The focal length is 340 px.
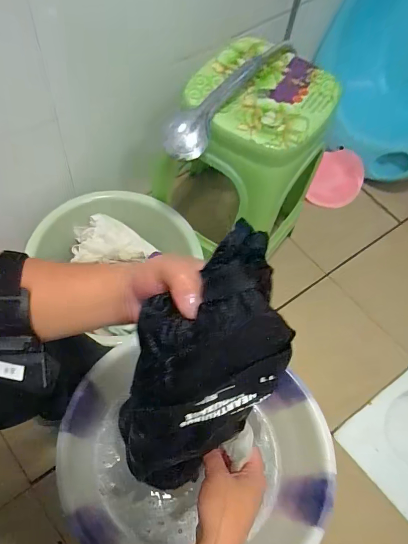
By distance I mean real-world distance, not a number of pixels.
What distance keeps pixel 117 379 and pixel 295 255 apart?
0.595 meters

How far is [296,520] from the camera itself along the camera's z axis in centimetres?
50.6

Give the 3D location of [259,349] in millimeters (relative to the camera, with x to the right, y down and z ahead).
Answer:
(31, 48, 196)

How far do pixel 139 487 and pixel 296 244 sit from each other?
2.362ft

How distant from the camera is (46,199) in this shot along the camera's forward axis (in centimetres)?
83.4

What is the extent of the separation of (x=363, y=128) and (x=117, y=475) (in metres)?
1.050

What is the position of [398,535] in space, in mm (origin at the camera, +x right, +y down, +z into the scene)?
(383, 517, 604)

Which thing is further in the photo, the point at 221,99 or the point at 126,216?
the point at 126,216

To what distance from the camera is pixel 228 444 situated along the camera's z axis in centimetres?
27.9

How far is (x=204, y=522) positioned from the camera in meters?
0.233

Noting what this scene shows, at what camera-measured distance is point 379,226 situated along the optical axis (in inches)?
41.74

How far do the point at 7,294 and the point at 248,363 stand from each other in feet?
0.611

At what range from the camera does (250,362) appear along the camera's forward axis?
0.200 m

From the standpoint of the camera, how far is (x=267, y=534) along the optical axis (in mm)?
508

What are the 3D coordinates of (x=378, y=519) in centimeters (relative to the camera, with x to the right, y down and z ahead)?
(34.5, 48.9, 61.0)

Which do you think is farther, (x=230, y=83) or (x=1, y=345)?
(x=230, y=83)

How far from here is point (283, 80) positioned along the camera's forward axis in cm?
76.0

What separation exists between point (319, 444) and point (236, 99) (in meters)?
0.610

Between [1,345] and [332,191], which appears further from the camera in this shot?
[332,191]

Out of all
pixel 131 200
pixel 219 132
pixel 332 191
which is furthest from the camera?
pixel 332 191

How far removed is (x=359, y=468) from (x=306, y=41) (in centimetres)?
97.9

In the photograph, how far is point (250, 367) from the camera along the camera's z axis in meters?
0.201

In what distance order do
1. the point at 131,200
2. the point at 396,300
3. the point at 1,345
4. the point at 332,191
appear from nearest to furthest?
the point at 1,345 → the point at 131,200 → the point at 396,300 → the point at 332,191
